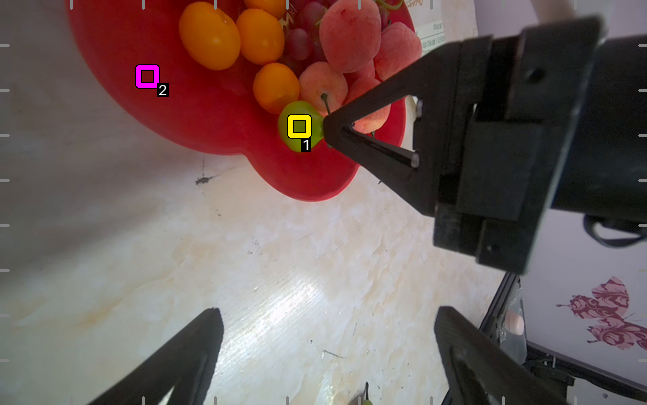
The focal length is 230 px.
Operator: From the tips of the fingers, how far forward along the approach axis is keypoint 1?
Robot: Approximately 7.8cm.
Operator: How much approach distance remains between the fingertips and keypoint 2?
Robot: Approximately 5.3cm.
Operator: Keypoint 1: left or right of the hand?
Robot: Left.
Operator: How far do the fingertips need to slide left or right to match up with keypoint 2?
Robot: 8.0cm left.
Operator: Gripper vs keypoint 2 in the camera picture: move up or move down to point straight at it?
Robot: Up.
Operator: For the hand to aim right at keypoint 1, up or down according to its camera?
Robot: Up.
